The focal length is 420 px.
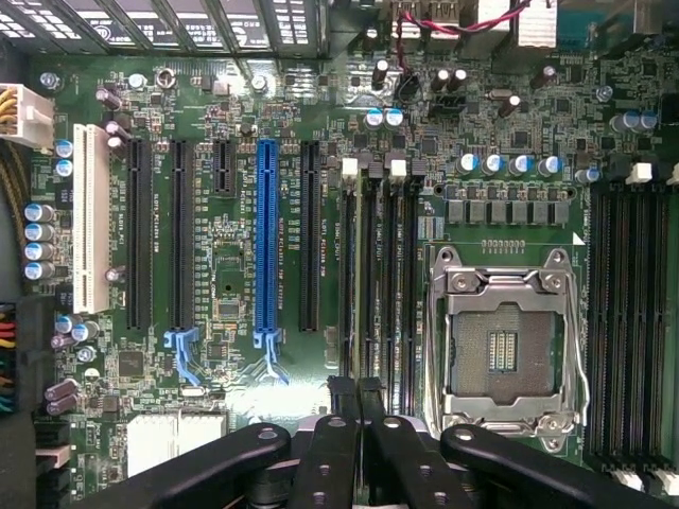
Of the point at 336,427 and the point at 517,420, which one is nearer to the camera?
the point at 336,427

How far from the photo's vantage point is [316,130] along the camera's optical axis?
0.205m

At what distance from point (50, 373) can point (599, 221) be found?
0.915 ft

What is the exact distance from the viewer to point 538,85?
8.00 inches

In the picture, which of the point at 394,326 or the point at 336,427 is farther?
the point at 394,326

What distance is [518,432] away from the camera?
0.674 ft

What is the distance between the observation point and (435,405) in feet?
0.678

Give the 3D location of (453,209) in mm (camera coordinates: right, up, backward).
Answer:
(56, 24, -205)

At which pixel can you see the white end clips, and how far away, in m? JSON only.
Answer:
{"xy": [351, 165], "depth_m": 0.188}

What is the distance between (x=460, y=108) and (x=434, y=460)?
0.541 ft

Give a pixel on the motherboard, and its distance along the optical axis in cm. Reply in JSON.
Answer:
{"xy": [228, 308], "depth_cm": 20.5}

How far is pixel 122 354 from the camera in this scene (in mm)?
203

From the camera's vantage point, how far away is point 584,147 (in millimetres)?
208

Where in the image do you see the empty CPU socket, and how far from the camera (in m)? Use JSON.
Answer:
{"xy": [503, 340], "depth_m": 0.206}

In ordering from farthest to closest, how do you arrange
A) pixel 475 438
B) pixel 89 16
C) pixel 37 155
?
pixel 37 155
pixel 89 16
pixel 475 438

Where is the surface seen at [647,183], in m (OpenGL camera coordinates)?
(0.146, 0.036, -0.196)

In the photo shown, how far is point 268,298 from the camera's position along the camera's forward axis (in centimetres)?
20.1

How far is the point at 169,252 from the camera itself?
0.203m

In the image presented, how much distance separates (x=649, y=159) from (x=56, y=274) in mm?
300

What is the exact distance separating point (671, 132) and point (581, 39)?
0.066 metres
